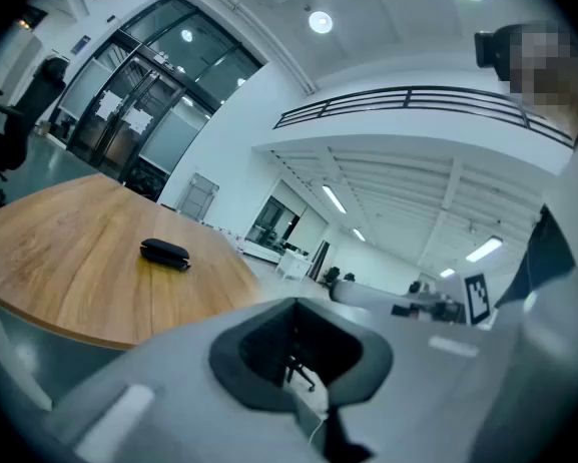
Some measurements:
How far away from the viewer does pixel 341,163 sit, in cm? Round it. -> 236cm
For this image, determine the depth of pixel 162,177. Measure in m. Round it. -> 2.49m
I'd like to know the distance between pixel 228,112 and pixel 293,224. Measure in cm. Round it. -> 379cm
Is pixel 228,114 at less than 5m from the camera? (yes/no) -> yes
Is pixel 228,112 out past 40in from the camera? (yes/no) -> yes
